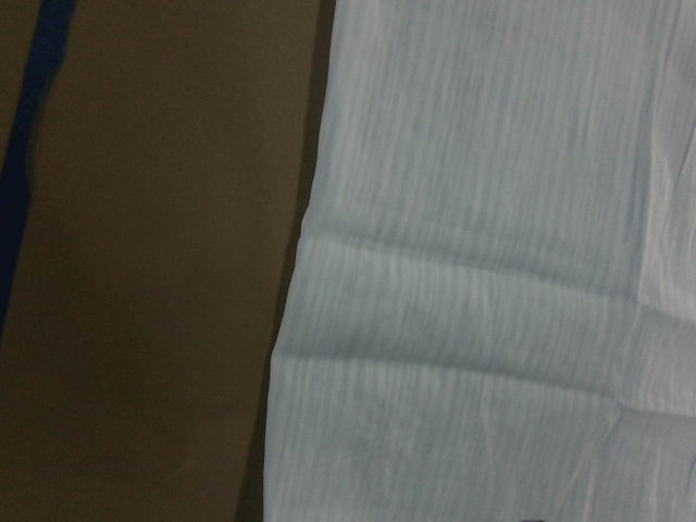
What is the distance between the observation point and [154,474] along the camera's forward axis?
167 millimetres

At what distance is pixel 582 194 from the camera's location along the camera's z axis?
0.688 ft

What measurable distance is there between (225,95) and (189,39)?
0.069 ft

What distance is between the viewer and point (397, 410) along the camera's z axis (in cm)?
18.8

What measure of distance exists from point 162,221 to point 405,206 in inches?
3.38

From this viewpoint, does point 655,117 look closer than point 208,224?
No

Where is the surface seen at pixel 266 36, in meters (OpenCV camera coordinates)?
(-0.028, -0.079, 0.176)

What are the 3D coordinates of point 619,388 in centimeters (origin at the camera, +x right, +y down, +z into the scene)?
(11.4, 5.3, 21.4)

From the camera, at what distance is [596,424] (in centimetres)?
21.1

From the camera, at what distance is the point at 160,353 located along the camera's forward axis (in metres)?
0.167

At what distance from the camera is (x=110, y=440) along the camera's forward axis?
16.3 centimetres

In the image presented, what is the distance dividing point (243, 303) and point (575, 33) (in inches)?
6.85

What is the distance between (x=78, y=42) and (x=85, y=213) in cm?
5.4

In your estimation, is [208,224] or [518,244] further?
[518,244]

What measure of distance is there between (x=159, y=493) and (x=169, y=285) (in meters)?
0.069

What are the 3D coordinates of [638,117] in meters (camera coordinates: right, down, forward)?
(0.125, -0.063, 0.217)

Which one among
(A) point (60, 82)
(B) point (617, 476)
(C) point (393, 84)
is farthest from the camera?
(B) point (617, 476)

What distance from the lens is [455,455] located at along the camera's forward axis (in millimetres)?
195

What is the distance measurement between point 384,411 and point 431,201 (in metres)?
0.080

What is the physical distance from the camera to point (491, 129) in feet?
0.653

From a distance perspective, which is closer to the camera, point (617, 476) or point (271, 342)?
point (271, 342)

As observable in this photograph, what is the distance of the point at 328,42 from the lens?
182 mm

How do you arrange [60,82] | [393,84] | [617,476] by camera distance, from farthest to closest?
[617,476]
[393,84]
[60,82]
